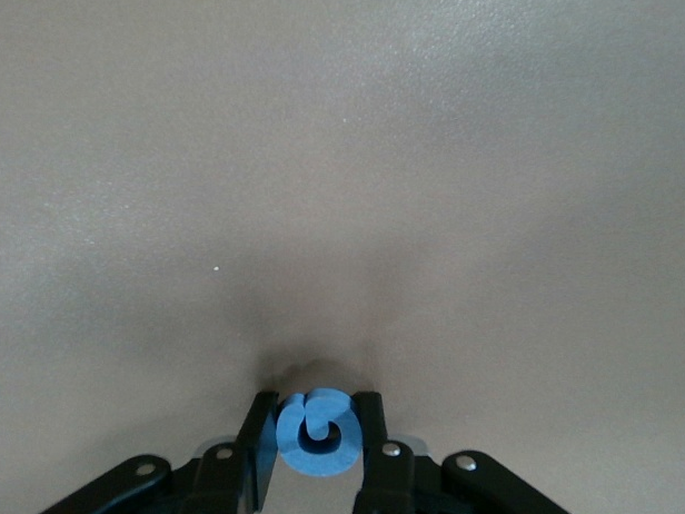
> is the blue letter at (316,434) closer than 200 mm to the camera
yes
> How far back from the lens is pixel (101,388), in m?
approx. 0.153 m
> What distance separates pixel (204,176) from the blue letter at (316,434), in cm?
approx. 9.5 cm
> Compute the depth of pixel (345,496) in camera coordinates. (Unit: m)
approx. 0.165 m
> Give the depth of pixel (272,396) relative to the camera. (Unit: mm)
approx. 153 mm
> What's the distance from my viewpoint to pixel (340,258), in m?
approx. 0.146 m
